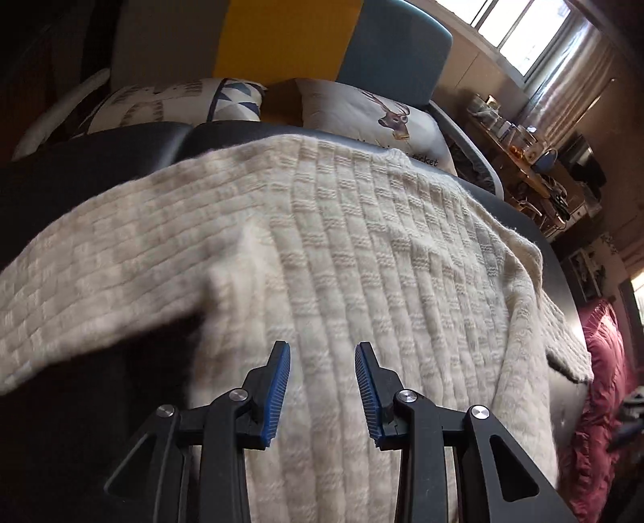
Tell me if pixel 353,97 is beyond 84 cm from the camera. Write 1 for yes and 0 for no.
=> 0
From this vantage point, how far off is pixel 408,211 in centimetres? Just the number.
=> 23.9
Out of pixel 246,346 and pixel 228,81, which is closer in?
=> pixel 246,346
